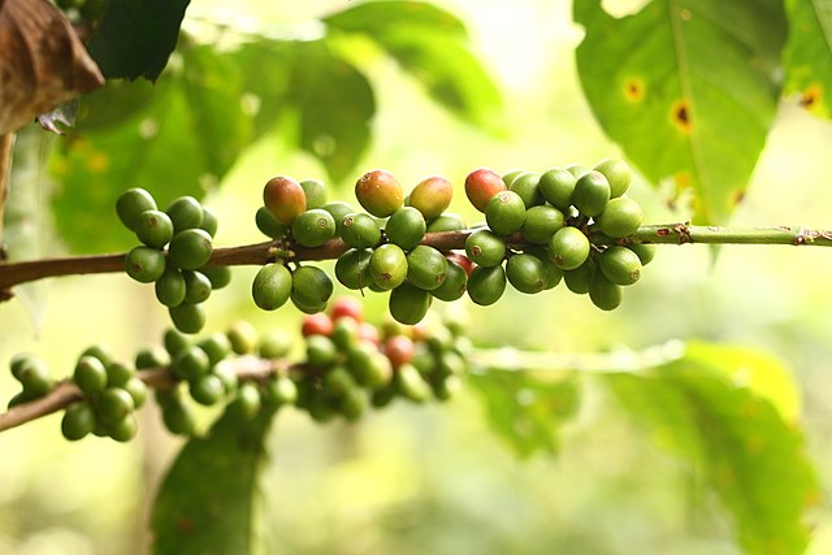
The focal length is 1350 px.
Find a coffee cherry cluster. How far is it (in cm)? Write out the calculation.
Location: (364, 241)
Edge pixels: (260, 230), (463, 256)
Span in the image = √((463 − 260)² + (256 − 230)²) = 205 px
Real span ≈ 5.9 cm
Distance = focal length × real span ÷ span in the image = 1350 × 5.9 ÷ 205 = 38.9 cm
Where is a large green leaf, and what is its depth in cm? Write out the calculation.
Location: (150, 148)
Edge pixels: (56, 221), (238, 78)
Span in the image = √((238 − 56)² + (221 − 78)²) = 231 px
Real span ≈ 10.0 cm
Distance = focal length × real span ÷ span in the image = 1350 × 10.0 ÷ 231 = 58.4 cm
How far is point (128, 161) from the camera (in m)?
0.583
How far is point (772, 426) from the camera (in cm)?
60.4
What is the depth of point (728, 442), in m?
0.614
